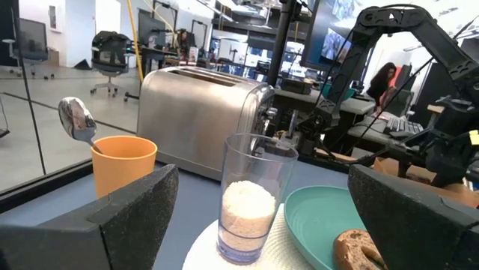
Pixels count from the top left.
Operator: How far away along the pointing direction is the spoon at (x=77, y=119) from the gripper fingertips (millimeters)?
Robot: The spoon at (x=77, y=119) is 172 mm ahead.
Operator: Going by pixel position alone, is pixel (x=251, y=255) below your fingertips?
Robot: Yes.
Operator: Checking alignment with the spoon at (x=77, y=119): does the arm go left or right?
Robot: From what I can see, left.
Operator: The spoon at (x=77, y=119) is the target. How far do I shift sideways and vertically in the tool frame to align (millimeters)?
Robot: You'd move 202 mm left and 22 mm down.
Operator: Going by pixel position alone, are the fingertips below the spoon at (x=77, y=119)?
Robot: Yes.
